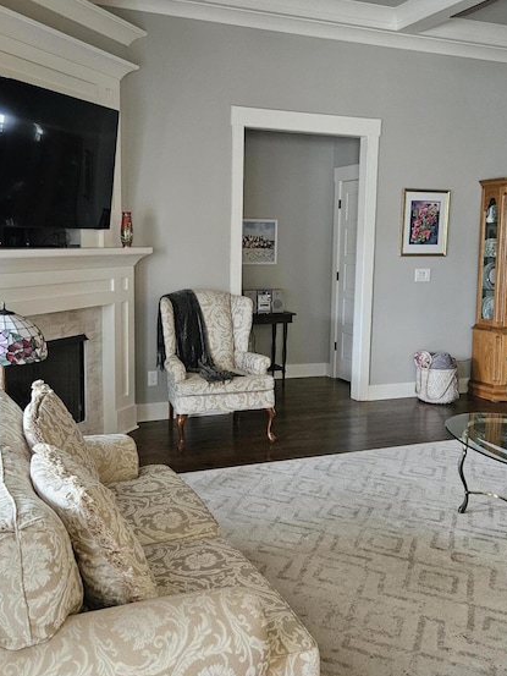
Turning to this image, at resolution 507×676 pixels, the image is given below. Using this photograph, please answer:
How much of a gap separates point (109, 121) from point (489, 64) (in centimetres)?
374

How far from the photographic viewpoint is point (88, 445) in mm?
2979

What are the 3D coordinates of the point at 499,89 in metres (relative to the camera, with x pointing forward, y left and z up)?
(6.68, -2.30, 2.32)

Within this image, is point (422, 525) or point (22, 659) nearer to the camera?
point (22, 659)

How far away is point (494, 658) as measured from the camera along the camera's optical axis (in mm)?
2583

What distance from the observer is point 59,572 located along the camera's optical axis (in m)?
1.56

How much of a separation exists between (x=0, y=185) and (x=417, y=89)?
396cm

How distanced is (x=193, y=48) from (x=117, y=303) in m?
2.04

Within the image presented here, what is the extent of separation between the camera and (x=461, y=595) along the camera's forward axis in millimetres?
3026

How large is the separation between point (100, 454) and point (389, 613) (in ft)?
4.41

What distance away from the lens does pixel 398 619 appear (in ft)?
9.33

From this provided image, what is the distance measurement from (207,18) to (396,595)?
437 cm

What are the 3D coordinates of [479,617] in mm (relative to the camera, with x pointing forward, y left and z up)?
(2851, -910, -1126)

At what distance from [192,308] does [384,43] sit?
9.39 ft

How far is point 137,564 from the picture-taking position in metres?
1.81

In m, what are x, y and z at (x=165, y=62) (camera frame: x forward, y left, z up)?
(5.39, 0.66, 2.05)

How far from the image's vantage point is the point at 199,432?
5.44 meters

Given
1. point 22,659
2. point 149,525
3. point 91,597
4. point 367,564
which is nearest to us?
point 22,659

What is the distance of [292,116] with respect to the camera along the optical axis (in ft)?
19.2

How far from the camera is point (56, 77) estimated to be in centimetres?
442

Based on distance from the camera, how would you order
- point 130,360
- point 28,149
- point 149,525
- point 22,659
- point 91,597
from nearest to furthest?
point 22,659 → point 91,597 → point 149,525 → point 28,149 → point 130,360

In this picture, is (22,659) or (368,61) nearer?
(22,659)

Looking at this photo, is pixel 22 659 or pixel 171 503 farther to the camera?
pixel 171 503
